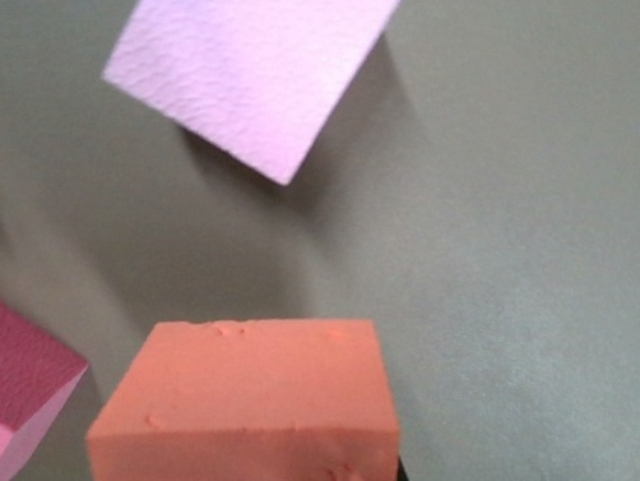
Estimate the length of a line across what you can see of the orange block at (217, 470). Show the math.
Real size ≈ 5.7 cm
Edge pixels: (93, 470), (396, 470)
Size in pixels = 396 - 93 = 303 px
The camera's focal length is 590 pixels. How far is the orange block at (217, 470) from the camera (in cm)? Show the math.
Distance = focal length × real size / size in pixels = 590 × 5.7 / 303 = 11.1 cm
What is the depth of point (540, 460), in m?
0.25
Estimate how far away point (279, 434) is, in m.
0.11
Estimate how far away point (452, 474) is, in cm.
24.9
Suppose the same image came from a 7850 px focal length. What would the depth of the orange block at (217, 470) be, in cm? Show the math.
Distance = focal length × real size / size in pixels = 7850 × 5.7 / 303 = 147.7 cm
